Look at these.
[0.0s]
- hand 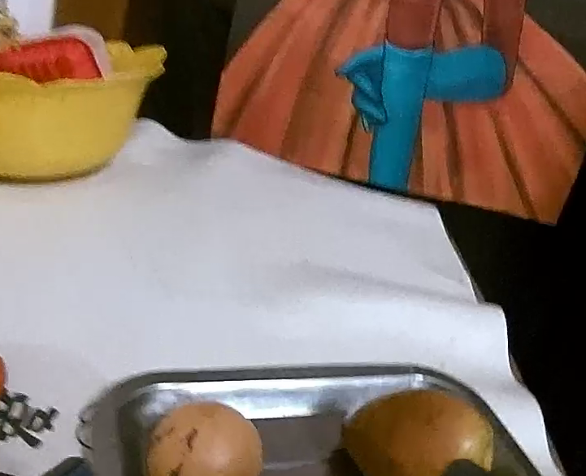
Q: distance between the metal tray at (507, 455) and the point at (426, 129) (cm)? Around 68.6 cm
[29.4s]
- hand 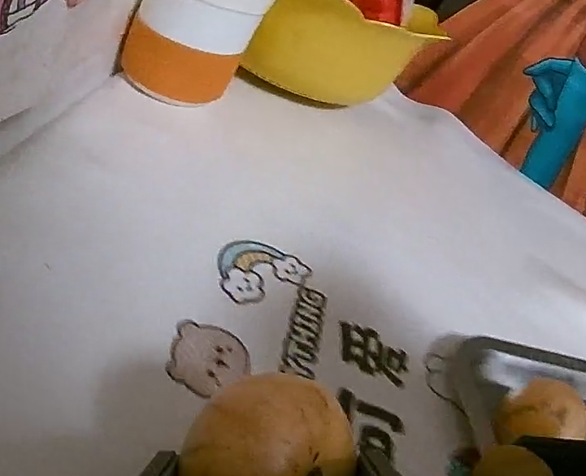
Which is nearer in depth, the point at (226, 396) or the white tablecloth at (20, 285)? The point at (226, 396)
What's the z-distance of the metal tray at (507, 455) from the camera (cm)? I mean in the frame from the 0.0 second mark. Around 28.0 cm
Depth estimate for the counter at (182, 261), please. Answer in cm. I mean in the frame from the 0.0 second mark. Around 41.3 cm
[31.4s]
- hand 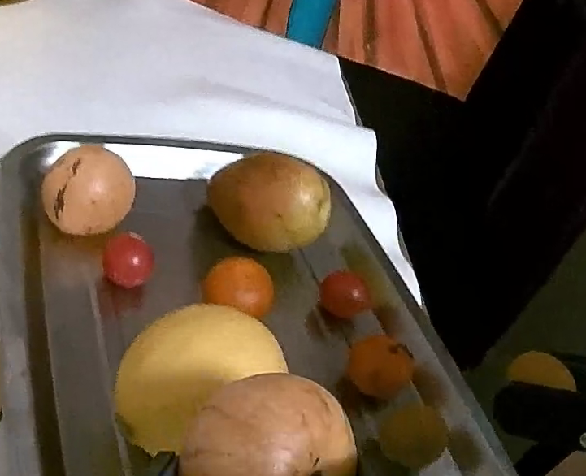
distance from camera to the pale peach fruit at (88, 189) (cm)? Around 27.5 cm
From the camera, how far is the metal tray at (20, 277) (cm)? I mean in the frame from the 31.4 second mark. Around 23.8 cm
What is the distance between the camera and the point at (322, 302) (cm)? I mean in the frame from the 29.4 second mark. Around 29.7 cm
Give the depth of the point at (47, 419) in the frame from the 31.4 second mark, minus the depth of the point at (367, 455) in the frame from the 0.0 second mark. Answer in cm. -5.2 cm
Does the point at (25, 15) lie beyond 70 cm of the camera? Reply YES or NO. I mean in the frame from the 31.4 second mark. NO
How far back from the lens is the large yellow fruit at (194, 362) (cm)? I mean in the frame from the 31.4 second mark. Around 18.7 cm
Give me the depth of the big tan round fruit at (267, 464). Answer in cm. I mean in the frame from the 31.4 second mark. Around 12.6 cm
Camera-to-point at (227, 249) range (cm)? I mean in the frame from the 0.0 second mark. Around 44.4 cm
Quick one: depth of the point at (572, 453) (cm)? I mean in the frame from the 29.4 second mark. Around 16.8 cm
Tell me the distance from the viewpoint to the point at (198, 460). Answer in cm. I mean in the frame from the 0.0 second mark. Around 21.5 cm
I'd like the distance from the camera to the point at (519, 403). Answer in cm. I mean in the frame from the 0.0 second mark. Around 34.7 cm
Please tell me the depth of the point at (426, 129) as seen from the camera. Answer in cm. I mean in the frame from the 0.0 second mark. Around 90.1 cm
